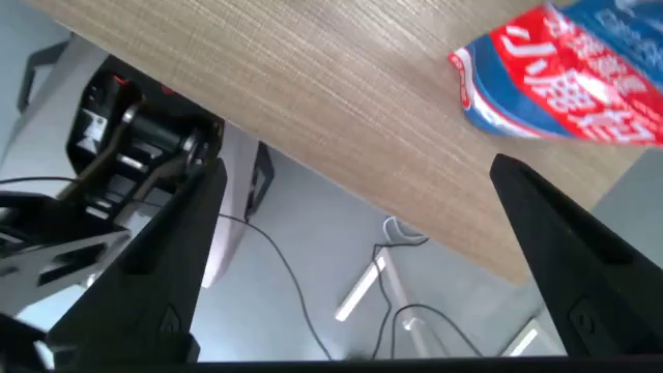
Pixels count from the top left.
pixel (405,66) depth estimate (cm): 28.0
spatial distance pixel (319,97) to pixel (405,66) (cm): 7.6
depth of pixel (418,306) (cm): 133.6
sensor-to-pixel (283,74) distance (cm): 27.8
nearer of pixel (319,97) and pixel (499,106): pixel (499,106)
